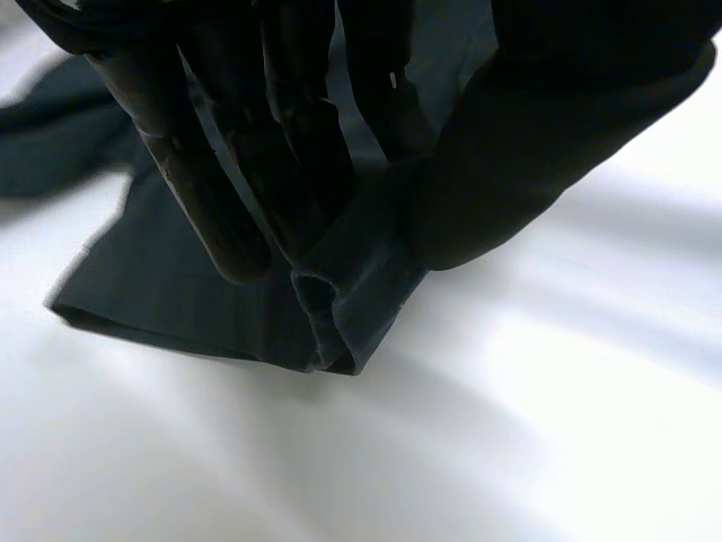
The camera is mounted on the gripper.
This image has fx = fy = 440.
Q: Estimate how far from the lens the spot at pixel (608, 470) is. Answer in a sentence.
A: From the lens, the spot at pixel (608, 470) is about 21.5 centimeters away.
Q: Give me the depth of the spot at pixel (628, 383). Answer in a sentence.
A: The depth at the spot at pixel (628, 383) is 23.0 centimeters.
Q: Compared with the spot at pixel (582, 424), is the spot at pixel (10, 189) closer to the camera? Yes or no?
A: no
